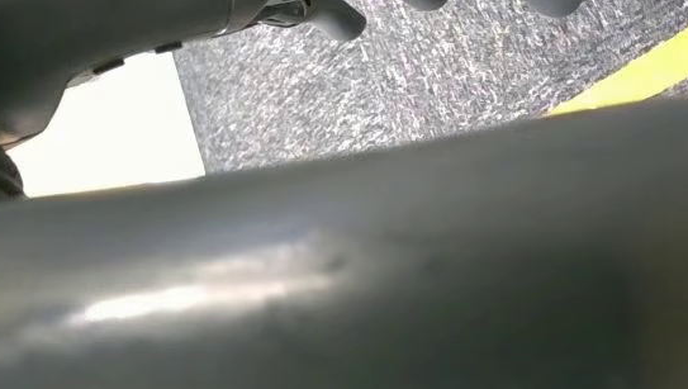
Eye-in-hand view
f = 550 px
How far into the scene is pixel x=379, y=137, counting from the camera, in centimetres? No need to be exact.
75 centimetres

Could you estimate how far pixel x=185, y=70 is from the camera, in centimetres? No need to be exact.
108 centimetres

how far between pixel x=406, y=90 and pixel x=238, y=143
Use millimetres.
370 millimetres

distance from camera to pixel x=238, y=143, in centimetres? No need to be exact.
97 centimetres

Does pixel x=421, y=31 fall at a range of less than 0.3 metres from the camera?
No

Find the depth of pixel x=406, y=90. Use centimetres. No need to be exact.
71 centimetres

